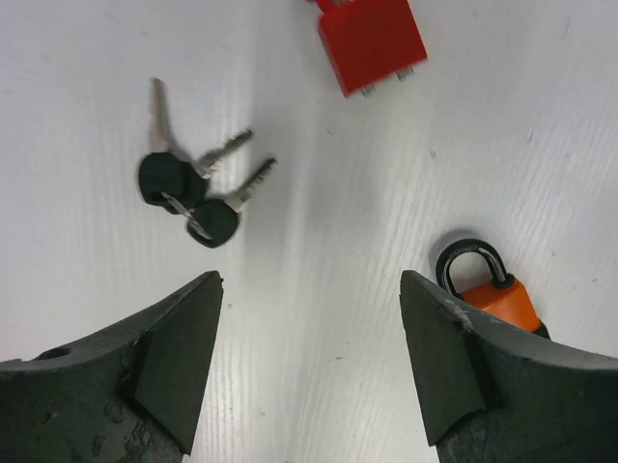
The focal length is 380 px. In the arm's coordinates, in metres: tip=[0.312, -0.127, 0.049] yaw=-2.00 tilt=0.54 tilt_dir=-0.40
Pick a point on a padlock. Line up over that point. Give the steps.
Padlock: at (503, 298)
Going straight down, the gripper lands at: (311, 242)
Offset right in the picture: about 0.091 m
Offset up in the picture: about -0.022 m
Picture right, in the arm's axes = (cos(yaw), sin(yaw)) = (cos(-2.00), sin(-2.00)) = (-0.416, -0.909)
Picture up, in the arm's axes = (-sin(yaw), cos(yaw)) = (0.909, -0.416)
Move = offset right * picture right + offset up * picture up = 0.091 * (-0.416, -0.909) + (-0.022) * (0.909, -0.416) = (-0.058, -0.074) m
Target = tip + move = (0.312, -0.127) + (-0.058, -0.074) = (0.254, -0.201) m
Length of the move = sqrt((-0.058)^2 + (-0.074)^2) = 0.094 m
Lined up to begin with (within 0.02 m)? 0.094 >= 0.02, so no
